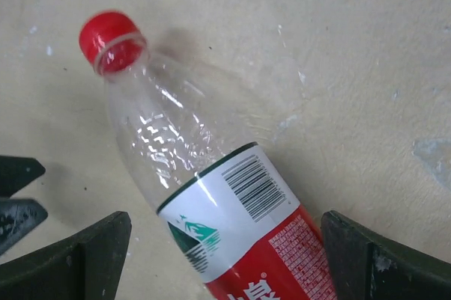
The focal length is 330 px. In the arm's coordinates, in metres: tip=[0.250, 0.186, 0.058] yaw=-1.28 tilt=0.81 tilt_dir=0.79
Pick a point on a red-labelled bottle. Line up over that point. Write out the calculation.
Red-labelled bottle: at (168, 142)
Going straight down, the gripper lands at: (225, 217)
Error right in the image ≈ -0.026 m
Error up in the image ≈ 0.034 m
Image right, in the arm's axes = (cos(yaw), sin(yaw)) = (cos(-1.28), sin(-1.28)) = (0.287, -0.958)
Image up, in the arm's axes = (-sin(yaw), cos(yaw)) = (0.958, 0.287)
Move = error right × image right + error up × image up = -0.026 × (0.287, -0.958) + 0.034 × (0.958, 0.287) = (0.025, 0.035) m
Target = tip + move = (0.250, 0.186) + (0.025, 0.035) = (0.275, 0.221) m
Distance to move = √(0.025² + 0.035²) = 0.043 m
Lined up already (within 0.02 m)? 0.043 ≥ 0.02, so no
